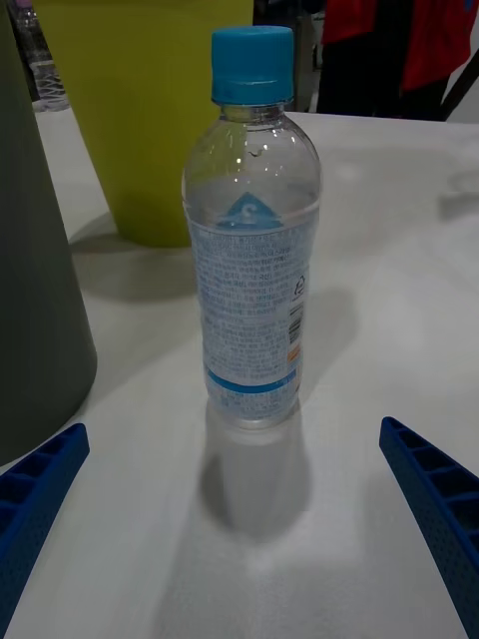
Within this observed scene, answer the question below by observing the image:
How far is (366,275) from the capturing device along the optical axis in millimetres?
384

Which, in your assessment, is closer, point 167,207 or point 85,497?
point 85,497

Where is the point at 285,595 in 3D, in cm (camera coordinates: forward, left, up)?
(18.9, -2.3, -13.3)

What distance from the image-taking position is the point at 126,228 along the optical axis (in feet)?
1.461

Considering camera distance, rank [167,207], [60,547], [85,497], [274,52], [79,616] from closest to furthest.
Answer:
[274,52] → [79,616] → [60,547] → [85,497] → [167,207]

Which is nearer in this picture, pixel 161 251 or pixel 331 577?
pixel 331 577

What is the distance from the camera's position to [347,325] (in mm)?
331

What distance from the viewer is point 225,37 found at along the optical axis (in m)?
0.134

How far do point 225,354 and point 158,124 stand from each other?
0.239 meters

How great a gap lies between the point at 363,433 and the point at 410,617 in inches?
3.84

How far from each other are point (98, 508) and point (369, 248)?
0.349 metres

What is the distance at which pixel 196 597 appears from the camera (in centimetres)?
19.0

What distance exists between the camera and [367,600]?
18.6cm

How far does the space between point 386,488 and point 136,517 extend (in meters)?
0.144

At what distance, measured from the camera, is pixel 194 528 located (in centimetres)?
21.4

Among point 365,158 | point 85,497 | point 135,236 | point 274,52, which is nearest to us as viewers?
point 274,52

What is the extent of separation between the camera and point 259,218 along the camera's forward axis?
16.0 cm

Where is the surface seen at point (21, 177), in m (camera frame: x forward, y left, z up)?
(0.182, 0.101, 0.067)

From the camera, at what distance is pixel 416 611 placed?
182 mm

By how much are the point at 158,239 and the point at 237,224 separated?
29.2cm

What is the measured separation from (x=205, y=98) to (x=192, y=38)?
0.045 meters

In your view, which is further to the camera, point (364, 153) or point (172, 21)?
point (364, 153)

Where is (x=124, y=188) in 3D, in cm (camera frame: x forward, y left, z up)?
(39.9, 11.6, 13.6)
